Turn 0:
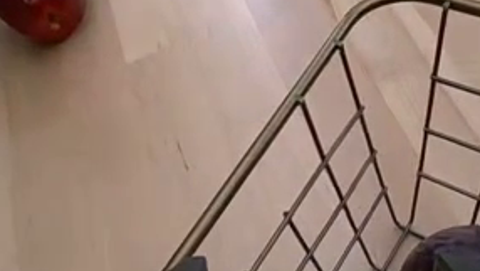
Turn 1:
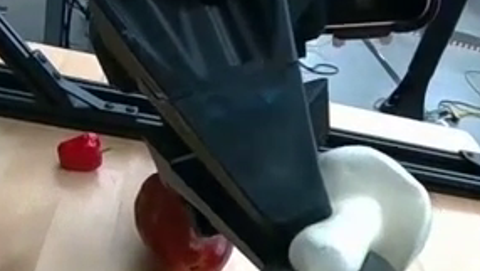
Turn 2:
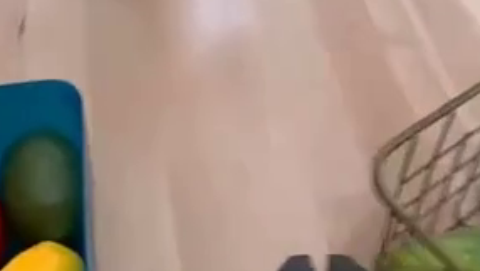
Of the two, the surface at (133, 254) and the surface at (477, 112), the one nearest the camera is the surface at (133, 254).
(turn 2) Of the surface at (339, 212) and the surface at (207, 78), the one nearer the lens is the surface at (339, 212).
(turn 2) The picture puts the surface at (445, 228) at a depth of 35.4 centimetres.
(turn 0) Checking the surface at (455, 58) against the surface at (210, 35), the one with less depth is the surface at (455, 58).
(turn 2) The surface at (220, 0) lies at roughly 48.3 centimetres from the camera.
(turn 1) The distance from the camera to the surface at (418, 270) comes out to 45.5 centimetres.
